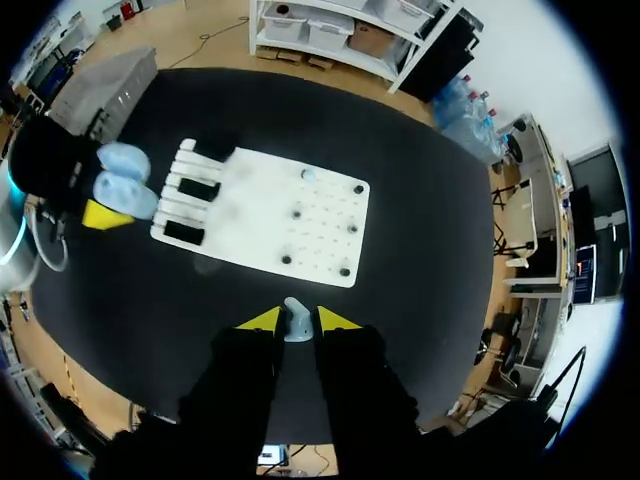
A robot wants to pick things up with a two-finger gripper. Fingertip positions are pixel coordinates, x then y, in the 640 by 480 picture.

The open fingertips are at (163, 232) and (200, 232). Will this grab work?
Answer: No

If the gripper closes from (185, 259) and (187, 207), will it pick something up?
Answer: Yes

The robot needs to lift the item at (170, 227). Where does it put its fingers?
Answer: [[185, 250], [193, 219]]

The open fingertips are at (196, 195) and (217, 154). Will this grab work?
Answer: No

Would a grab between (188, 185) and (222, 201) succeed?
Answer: No

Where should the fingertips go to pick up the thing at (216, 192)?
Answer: [[197, 207], [206, 178]]

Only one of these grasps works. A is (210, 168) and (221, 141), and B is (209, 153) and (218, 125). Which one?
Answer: A

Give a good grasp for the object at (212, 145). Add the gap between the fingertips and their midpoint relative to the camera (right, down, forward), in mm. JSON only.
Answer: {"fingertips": [[202, 170], [227, 139]], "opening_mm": 58, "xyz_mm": [-130, -111, 263]}

